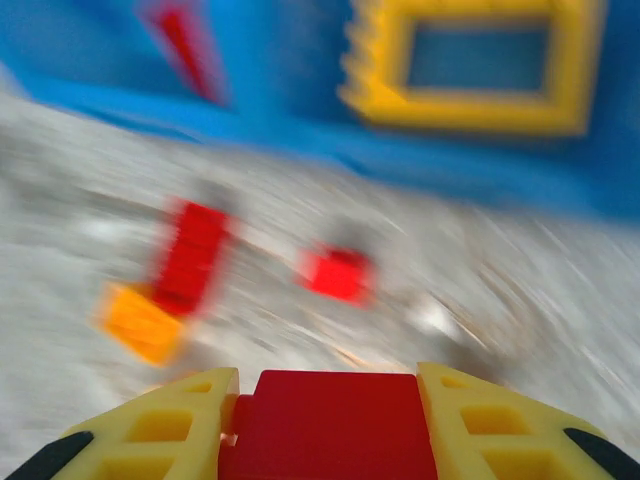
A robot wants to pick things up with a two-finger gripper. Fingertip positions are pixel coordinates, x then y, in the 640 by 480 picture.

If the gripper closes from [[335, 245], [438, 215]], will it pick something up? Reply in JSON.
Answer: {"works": false, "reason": "finger_hits_object"}

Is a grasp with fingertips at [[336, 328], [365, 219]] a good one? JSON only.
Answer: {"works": true}

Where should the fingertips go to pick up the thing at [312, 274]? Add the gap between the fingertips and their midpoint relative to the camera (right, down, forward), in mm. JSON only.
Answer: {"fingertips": [[334, 312], [356, 232]], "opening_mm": 46, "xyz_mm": [13, 18, 217]}

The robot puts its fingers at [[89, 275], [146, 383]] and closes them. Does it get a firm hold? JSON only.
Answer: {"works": false, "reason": "slips"}

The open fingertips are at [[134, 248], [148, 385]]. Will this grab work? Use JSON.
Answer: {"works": true}

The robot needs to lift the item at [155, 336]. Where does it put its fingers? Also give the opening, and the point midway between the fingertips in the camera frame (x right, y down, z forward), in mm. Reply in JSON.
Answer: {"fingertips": [[135, 259], [218, 327]], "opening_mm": 74, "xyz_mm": [-93, 33, 247]}

